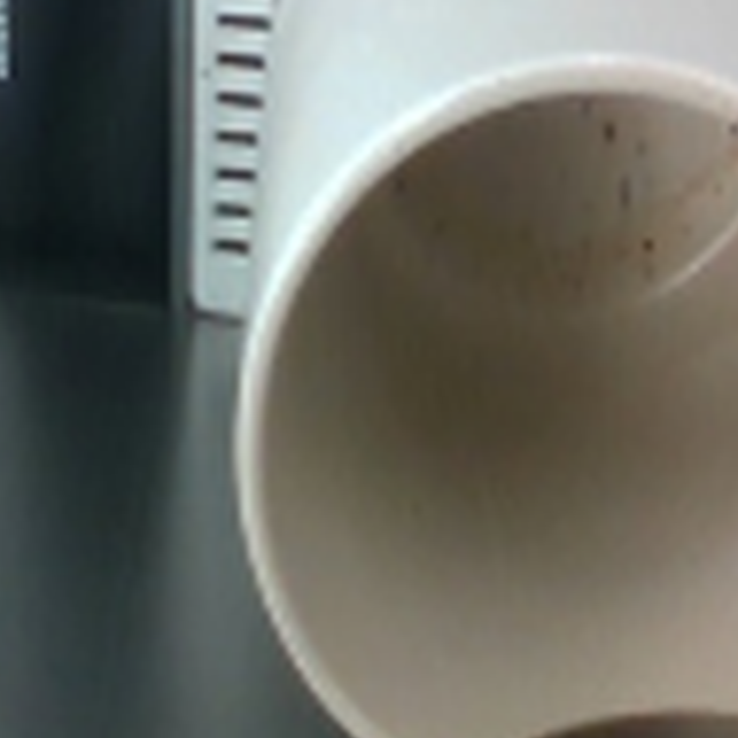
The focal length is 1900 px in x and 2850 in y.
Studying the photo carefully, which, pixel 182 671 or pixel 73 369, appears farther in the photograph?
pixel 73 369

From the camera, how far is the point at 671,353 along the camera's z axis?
0.337m

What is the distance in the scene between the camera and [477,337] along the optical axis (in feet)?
1.122

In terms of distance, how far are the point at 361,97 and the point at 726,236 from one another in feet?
0.354

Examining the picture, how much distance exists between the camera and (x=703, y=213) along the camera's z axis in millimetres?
340

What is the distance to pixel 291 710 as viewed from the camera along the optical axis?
316mm

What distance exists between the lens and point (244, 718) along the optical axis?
1.030 feet

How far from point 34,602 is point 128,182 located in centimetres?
7.4

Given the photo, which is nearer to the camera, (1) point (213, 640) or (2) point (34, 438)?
(1) point (213, 640)

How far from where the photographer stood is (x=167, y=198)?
1.232ft

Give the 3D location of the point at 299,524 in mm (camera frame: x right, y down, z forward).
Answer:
(-10, 15, 283)

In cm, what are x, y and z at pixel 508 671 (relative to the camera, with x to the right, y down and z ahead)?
(2.2, 3.2, 30.2)

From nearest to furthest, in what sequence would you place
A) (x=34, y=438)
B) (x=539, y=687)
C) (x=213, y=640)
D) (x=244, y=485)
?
(x=244, y=485) → (x=539, y=687) → (x=213, y=640) → (x=34, y=438)

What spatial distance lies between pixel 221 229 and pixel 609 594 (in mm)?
94

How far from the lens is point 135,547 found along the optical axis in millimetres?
334

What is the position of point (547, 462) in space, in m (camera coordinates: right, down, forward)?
(0.031, 0.011, 0.330)

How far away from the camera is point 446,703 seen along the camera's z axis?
0.294 metres

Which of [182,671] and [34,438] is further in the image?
[34,438]

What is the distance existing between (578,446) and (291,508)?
0.070 metres

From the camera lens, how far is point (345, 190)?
24.5cm

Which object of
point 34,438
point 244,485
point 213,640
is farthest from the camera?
point 34,438

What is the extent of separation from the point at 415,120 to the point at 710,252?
115 millimetres

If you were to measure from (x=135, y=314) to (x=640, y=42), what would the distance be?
15.8 cm
